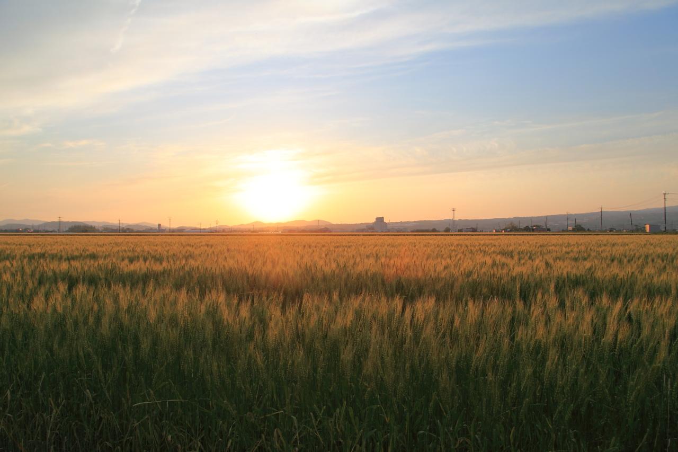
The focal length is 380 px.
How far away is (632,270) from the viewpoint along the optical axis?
675 cm

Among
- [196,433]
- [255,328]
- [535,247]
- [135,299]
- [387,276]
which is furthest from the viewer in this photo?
[535,247]

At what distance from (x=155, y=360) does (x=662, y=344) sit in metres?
3.04

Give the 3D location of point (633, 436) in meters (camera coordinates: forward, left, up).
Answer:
(1.84, -1.41, -1.01)

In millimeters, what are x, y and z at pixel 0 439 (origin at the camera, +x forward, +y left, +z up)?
(1973, 1739, -1093)

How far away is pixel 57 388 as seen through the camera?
2227 millimetres

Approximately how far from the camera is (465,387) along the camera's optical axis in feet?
6.47

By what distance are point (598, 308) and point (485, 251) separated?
9486 mm

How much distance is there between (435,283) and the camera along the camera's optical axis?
540 cm

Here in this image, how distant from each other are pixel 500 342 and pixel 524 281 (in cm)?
358

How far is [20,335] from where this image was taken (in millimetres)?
2771

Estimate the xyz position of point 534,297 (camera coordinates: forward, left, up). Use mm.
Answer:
(4754, -2422, -885)

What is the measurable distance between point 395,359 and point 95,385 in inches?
68.3

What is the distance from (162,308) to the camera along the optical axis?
126 inches

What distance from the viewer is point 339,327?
2514mm

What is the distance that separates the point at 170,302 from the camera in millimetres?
3551

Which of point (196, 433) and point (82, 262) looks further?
point (82, 262)

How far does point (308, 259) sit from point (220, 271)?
2497 millimetres

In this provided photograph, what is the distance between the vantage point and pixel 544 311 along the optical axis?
3703mm

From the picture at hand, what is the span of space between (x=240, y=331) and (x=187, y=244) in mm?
19003

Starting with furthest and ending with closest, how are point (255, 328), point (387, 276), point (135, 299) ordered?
1. point (387, 276)
2. point (135, 299)
3. point (255, 328)

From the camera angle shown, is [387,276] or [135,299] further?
[387,276]
